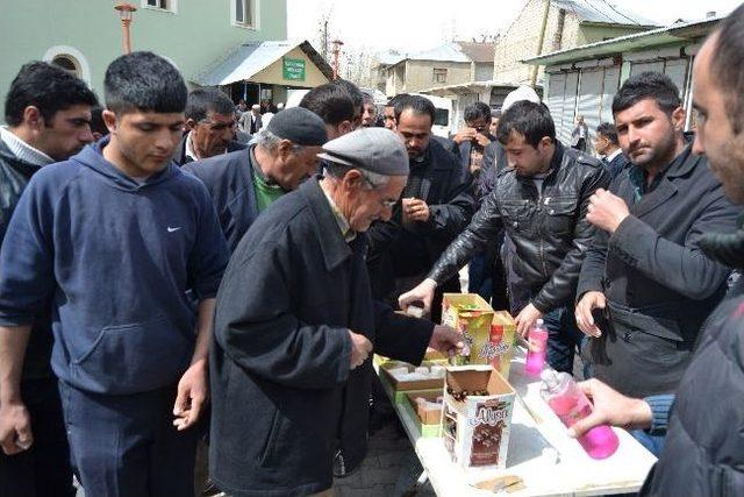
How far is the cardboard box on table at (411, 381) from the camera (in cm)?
230.7
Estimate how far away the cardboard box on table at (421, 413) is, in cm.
202.1
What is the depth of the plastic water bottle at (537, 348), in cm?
252.0
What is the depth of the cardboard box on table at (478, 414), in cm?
177.1
